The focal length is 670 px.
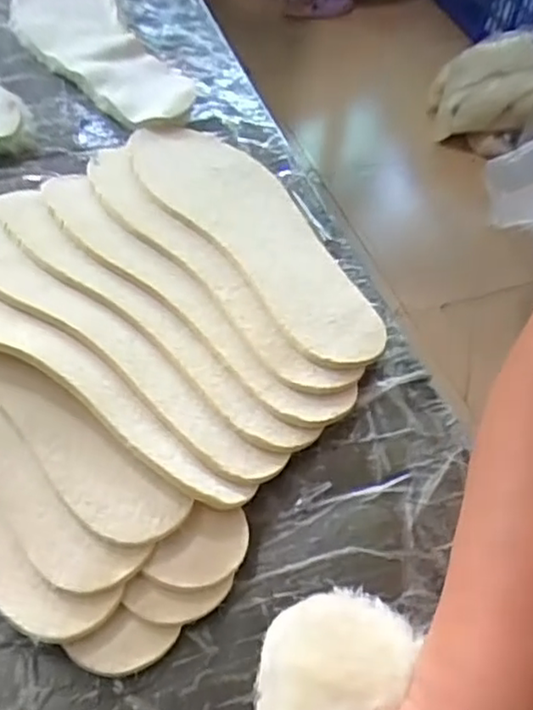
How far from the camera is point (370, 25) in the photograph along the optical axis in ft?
6.766

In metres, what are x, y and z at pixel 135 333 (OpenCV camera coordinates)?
(-0.079, -0.012, 0.408)

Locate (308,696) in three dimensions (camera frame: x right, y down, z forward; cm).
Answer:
(2.0, 15.3, 28.8)

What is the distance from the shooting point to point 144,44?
2.093ft

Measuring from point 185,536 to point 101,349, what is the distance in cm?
12.2

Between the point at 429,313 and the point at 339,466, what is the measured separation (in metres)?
1.276

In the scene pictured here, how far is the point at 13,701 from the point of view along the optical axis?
29.6 cm

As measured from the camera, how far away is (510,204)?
138.4cm

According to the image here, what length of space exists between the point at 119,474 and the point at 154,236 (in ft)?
0.629

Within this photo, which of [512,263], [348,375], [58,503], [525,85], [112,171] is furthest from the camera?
[525,85]

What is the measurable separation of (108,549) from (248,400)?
0.120m

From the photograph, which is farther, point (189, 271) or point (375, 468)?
point (189, 271)

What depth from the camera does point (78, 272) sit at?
16.86 inches

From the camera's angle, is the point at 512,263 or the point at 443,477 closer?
the point at 443,477

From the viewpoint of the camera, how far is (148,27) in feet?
2.210

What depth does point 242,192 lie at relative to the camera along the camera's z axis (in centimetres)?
52.4

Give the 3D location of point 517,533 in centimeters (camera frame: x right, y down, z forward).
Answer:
(10.7, 7.7, 29.1)

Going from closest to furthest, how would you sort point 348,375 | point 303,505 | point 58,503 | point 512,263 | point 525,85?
point 58,503 → point 303,505 → point 348,375 → point 512,263 → point 525,85

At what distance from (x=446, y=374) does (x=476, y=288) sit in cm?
21.7

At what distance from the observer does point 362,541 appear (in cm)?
35.9

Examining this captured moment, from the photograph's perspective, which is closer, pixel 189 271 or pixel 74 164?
pixel 189 271

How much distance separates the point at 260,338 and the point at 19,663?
9.08 inches

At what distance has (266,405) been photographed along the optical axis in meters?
0.391
